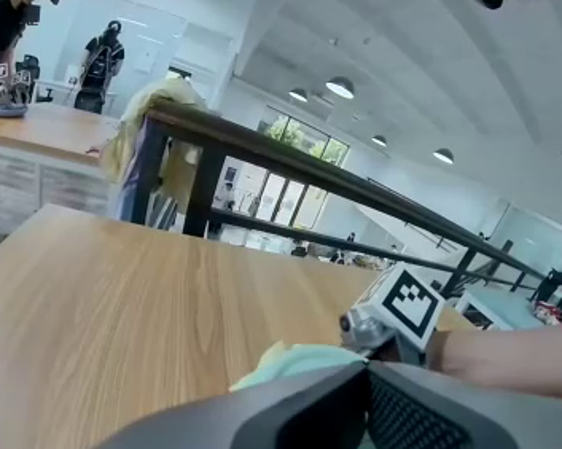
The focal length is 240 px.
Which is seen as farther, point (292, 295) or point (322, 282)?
point (322, 282)

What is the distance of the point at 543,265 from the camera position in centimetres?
320.2

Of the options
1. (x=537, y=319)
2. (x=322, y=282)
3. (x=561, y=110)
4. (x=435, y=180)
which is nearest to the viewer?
(x=322, y=282)

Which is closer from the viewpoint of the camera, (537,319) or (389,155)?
(537,319)

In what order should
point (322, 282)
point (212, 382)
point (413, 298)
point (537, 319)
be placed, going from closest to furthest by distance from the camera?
1. point (413, 298)
2. point (212, 382)
3. point (322, 282)
4. point (537, 319)

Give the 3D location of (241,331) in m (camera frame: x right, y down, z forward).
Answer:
(-0.066, 0.161, 0.358)

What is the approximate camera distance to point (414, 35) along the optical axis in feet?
9.740

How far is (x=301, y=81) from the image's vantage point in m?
5.884

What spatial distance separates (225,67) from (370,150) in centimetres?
457.5

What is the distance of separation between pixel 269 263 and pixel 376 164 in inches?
276.19

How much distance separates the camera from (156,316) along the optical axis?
0.337 meters

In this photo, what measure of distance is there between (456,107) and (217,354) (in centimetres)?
595.1

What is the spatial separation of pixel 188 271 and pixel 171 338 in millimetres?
158

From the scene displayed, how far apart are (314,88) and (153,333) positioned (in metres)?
6.849

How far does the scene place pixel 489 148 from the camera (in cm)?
424.4

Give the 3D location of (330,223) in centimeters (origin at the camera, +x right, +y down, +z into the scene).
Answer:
(151.5, -3.4, 744.5)

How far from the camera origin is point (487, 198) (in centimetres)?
453.7

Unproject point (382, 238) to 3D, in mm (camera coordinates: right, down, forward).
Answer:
(2899, 371, 6481)

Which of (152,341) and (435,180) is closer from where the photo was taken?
(152,341)

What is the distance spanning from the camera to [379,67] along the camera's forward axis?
14.256ft

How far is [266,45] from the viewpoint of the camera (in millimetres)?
5472

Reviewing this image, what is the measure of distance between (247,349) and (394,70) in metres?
5.589

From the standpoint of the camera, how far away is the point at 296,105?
6347 mm
